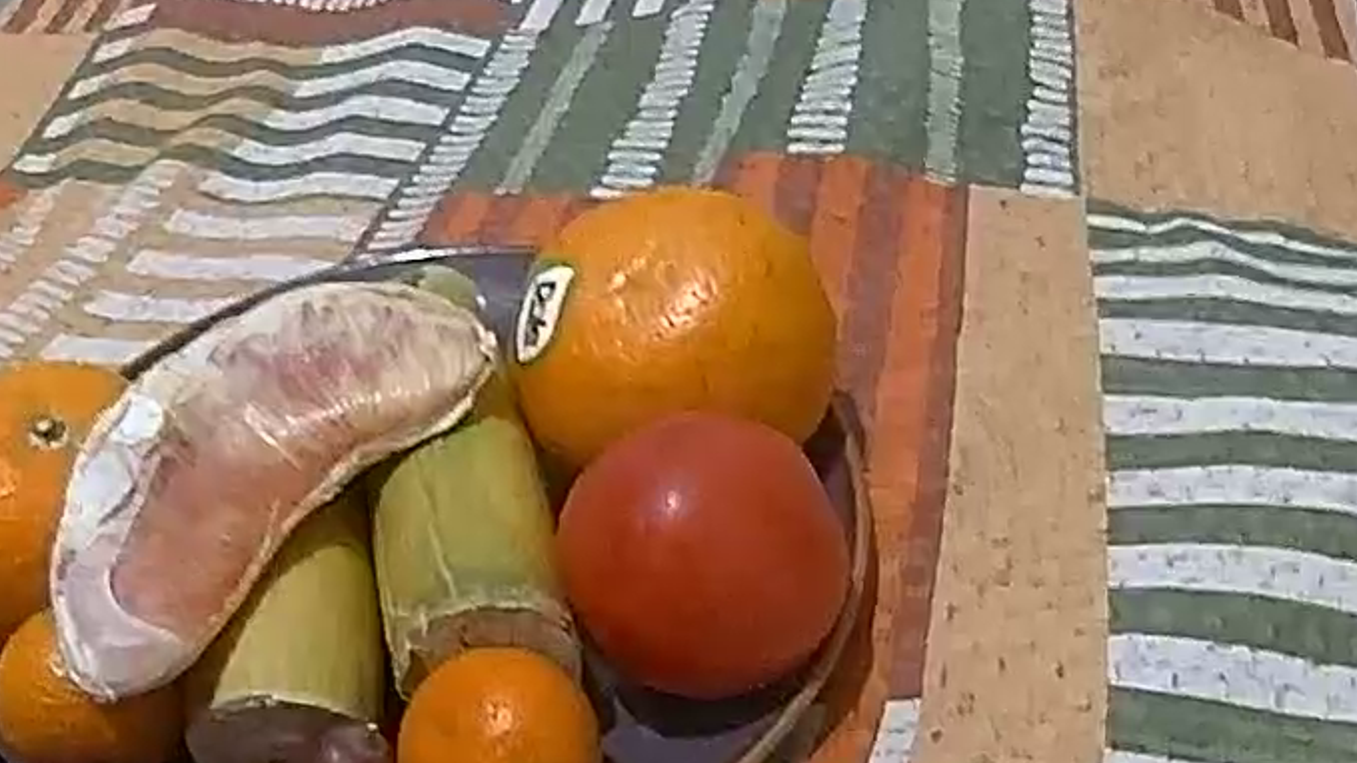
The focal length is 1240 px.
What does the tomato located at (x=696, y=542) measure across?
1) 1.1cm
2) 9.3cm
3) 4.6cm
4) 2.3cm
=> 3)
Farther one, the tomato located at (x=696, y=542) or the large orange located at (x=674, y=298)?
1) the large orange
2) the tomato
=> 1)
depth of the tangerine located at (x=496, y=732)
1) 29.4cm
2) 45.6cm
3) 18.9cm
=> 3)
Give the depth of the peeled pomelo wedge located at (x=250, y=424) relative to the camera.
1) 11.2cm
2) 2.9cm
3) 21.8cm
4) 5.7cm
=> 3)
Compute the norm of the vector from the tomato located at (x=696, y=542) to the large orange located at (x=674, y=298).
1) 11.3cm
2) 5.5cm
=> 2)
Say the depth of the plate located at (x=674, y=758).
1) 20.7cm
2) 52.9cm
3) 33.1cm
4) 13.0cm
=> 1)
